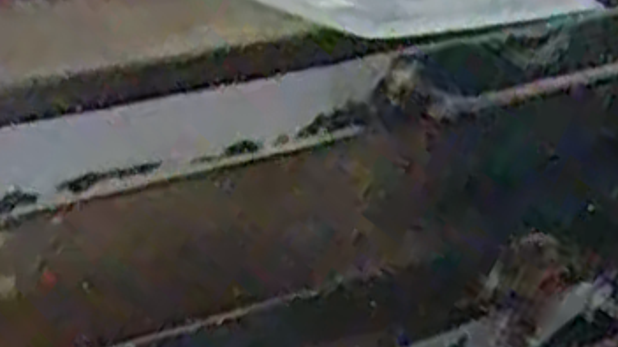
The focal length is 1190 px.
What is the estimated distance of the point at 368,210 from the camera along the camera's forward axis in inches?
46.46

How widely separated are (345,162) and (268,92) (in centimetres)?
11.3

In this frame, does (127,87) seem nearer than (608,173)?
Yes

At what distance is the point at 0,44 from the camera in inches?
48.07

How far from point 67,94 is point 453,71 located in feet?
1.326

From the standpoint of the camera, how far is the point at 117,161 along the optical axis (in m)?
1.010

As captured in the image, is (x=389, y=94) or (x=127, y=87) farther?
(x=389, y=94)

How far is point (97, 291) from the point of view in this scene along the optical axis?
3.431ft

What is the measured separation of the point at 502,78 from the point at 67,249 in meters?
0.486

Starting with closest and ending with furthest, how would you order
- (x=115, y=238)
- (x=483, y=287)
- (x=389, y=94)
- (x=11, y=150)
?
(x=11, y=150) < (x=115, y=238) < (x=389, y=94) < (x=483, y=287)

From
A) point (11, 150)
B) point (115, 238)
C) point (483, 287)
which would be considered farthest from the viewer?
point (483, 287)

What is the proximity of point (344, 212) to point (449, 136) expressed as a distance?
0.141 meters

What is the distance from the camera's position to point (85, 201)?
99.6 cm

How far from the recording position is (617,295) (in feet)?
5.030

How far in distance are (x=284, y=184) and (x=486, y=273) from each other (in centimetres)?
33.0

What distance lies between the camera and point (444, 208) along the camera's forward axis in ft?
4.134

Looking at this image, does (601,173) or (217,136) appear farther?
(601,173)

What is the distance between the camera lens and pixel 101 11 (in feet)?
4.224

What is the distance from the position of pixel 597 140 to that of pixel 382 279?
0.338 m

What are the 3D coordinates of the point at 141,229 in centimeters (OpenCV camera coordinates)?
(-14.9, 5.0, 105.1)

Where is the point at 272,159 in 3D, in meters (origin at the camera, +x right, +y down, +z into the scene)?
(-0.035, -0.013, 1.114)

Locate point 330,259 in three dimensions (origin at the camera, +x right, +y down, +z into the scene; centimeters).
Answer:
(2.1, 8.5, 117.9)

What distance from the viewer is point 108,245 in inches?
40.73
